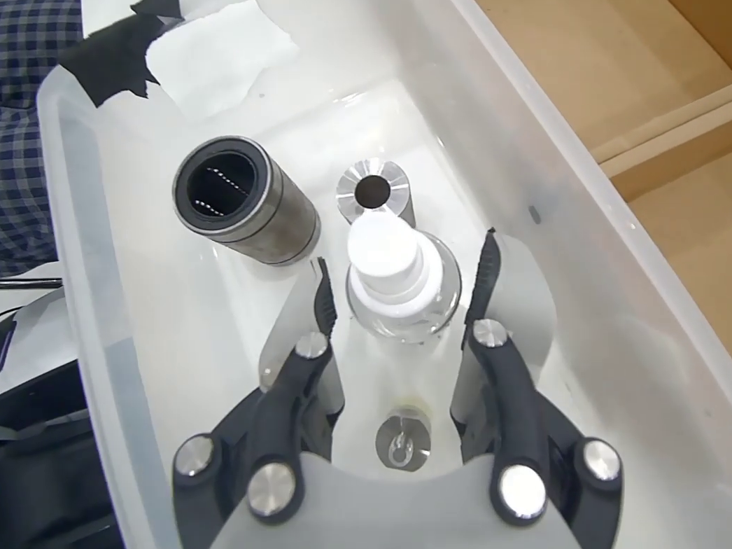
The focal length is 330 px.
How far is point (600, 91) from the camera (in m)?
0.219
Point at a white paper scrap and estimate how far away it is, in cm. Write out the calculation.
Pixel: (214, 60)
Edge pixels: (192, 20), (248, 90)
Apparent size = √((248 − 192)² + (90 − 20)²) = 90 px
Real size ≈ 4.5 cm
Distance from the camera = focal length × real size / apparent size = 330 × 4.5 / 90 = 16.5 cm
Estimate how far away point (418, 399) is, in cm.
19.0
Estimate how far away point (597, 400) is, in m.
0.175
